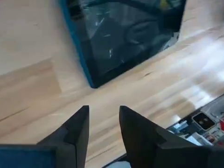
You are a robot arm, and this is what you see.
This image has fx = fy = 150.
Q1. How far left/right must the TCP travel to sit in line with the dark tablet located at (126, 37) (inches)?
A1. For the dark tablet located at (126, 37): 1.0 in right.

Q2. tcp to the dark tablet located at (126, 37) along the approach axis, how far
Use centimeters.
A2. Roughly 5.4 cm ahead of the tips.

